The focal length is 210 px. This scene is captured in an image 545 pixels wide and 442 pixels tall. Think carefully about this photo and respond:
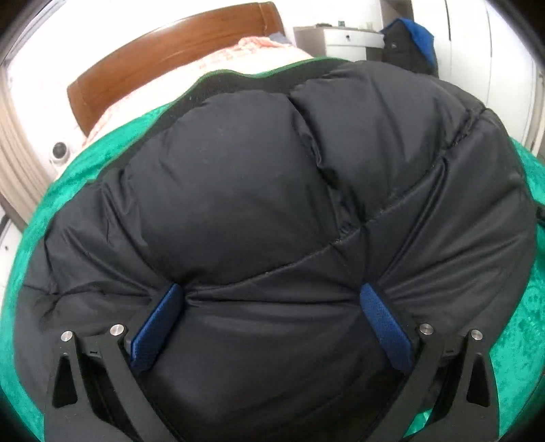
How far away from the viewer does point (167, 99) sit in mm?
937

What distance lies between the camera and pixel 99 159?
0.45m

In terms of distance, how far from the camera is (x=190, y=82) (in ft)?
3.32

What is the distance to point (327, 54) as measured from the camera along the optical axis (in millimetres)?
1216

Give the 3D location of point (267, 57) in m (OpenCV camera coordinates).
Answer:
(-0.023, -1.177, 1.122)

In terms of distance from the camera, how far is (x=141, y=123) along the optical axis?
0.61 metres

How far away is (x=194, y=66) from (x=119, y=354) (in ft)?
5.41

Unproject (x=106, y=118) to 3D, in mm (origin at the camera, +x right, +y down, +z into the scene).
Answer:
(-1298, -850, 1103)

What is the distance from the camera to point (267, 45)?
1.19 m

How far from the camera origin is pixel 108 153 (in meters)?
0.46

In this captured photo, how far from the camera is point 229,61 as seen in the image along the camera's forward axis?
112.2 centimetres

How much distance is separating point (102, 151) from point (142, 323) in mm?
736

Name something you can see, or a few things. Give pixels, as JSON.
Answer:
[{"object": "quilted puffer jacket", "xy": [259, 204]}]
